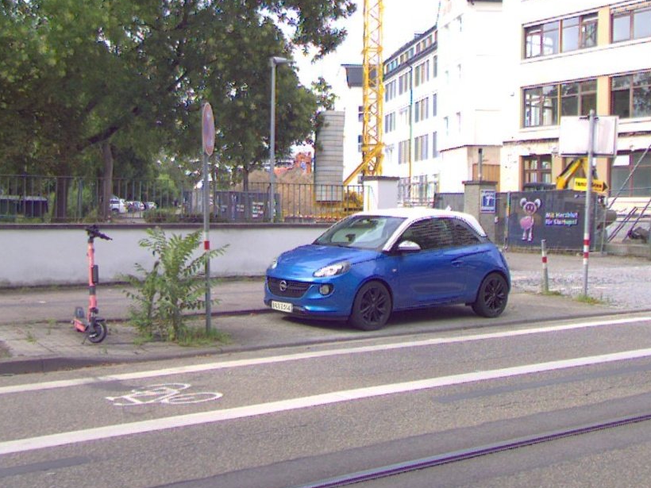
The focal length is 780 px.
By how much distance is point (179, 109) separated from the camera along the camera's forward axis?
26.4 m

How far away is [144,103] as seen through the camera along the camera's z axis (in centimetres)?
2009

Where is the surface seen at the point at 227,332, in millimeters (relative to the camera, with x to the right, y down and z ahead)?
(-1144, 985, 9016)

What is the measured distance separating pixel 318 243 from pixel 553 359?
3.63 m

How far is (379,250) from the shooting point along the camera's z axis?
10286 millimetres

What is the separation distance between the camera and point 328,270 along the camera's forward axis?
32.2 feet

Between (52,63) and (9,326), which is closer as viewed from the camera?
(9,326)

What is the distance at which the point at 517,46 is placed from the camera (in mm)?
51447

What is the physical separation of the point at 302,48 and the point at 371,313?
16.1 meters

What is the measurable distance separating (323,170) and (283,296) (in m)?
35.8

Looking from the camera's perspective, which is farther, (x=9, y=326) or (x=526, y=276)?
(x=526, y=276)

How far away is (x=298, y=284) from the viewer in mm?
10009

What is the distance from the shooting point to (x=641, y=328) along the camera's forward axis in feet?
33.7

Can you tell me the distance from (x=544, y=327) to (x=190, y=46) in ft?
48.8

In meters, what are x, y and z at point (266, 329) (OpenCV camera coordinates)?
(-0.71, 0.97, 9.28)

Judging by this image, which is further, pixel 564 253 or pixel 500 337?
pixel 564 253

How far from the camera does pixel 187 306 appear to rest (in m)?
10.4

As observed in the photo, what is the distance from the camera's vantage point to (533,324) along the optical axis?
10.5m

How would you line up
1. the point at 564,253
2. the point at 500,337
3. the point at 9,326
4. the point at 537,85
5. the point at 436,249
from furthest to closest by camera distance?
the point at 537,85
the point at 564,253
the point at 436,249
the point at 500,337
the point at 9,326

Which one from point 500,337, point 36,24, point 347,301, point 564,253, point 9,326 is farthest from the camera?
point 564,253

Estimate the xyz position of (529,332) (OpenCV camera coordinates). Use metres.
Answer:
(2.34, 0.99, 9.68)

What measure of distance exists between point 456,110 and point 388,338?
191 feet

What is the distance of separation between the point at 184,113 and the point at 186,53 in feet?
16.9
